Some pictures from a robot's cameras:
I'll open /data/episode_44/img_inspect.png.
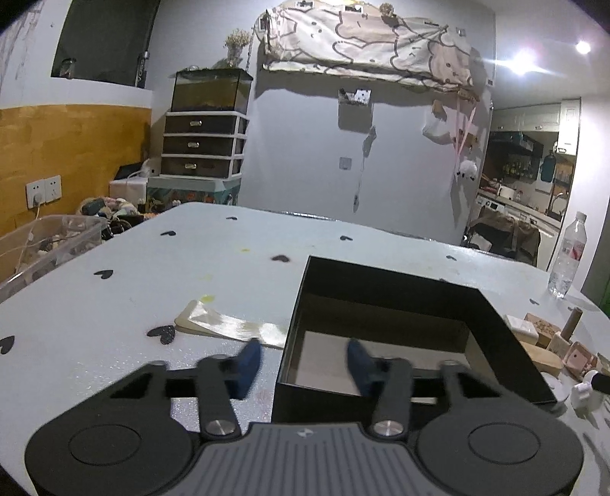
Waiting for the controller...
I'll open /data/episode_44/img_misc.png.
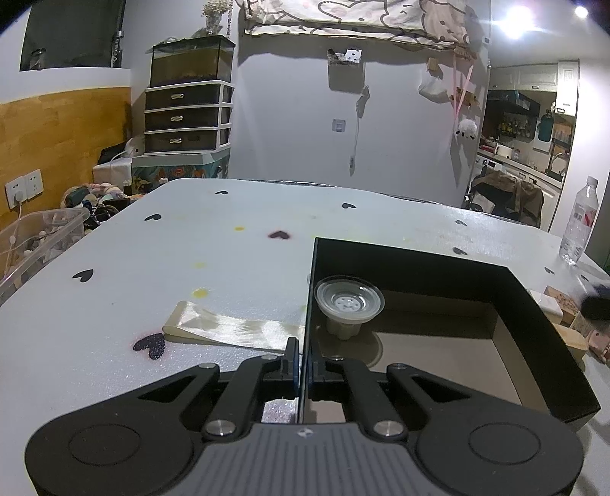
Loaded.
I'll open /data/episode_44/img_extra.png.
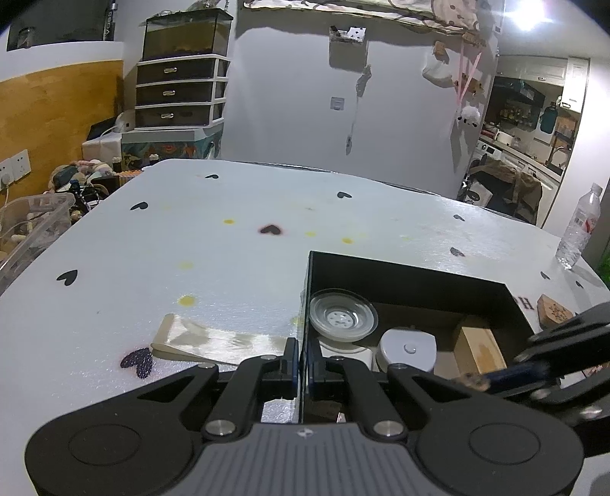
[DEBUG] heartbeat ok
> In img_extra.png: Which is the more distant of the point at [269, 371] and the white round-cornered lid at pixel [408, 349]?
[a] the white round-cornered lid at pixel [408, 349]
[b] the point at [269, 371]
[a] the white round-cornered lid at pixel [408, 349]
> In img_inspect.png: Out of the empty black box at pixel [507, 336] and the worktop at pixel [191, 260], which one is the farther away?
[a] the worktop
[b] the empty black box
[a] the worktop
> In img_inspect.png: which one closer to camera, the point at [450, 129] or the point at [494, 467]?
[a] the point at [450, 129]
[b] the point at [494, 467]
[b] the point at [494, 467]
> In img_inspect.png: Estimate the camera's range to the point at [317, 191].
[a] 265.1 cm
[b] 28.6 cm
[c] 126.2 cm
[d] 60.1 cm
[c] 126.2 cm
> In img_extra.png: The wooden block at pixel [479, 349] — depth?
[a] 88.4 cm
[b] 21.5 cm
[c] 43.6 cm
[b] 21.5 cm
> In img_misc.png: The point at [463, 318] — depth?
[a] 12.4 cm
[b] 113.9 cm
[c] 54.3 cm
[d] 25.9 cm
[d] 25.9 cm
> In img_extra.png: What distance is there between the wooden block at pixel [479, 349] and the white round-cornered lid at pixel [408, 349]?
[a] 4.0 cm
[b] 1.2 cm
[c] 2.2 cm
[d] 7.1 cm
[d] 7.1 cm
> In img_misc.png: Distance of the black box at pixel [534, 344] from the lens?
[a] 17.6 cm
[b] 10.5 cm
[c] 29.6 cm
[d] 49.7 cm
[a] 17.6 cm
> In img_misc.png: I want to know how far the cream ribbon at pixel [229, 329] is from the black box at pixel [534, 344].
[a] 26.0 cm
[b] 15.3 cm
[a] 26.0 cm
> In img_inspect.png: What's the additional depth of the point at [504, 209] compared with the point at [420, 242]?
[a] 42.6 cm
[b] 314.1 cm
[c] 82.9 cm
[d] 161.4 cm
[d] 161.4 cm
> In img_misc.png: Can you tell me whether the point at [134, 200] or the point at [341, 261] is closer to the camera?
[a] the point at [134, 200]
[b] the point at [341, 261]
[b] the point at [341, 261]
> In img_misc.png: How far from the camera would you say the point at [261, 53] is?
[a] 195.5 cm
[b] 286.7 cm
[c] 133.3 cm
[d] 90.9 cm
[d] 90.9 cm
